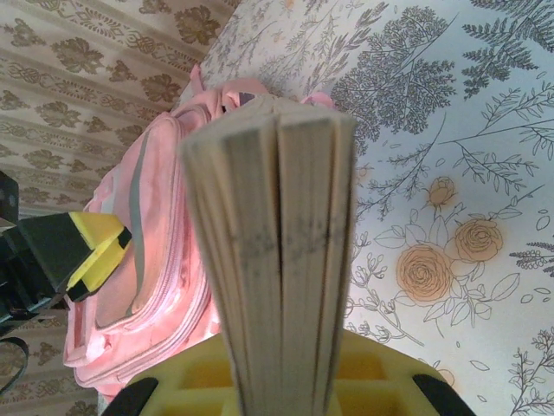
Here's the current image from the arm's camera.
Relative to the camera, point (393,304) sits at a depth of 24 centimetres.
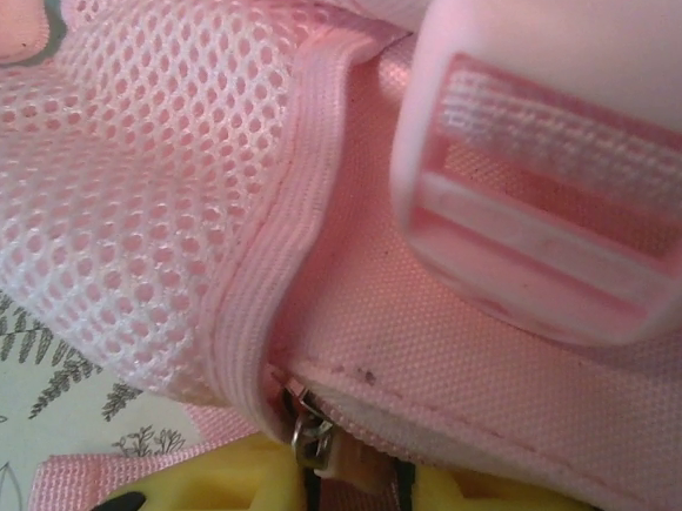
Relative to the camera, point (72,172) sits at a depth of 7 centimetres.
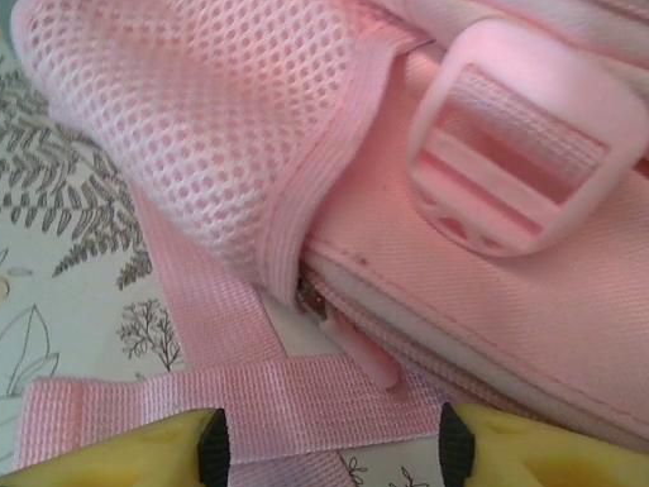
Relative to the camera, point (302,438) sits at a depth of 12 centimetres.
